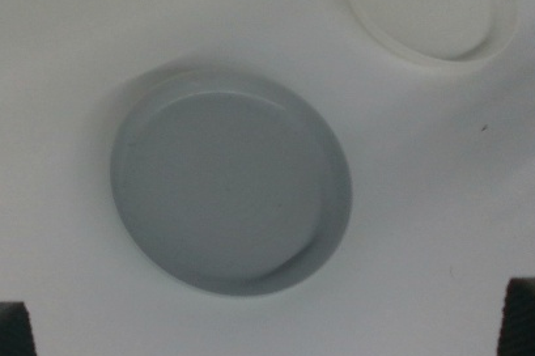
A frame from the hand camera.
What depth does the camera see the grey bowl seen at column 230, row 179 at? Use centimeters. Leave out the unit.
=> 45.3
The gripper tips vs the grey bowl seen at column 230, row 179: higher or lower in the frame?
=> lower
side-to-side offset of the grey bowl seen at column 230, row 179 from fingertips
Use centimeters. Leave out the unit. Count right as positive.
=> -1.1
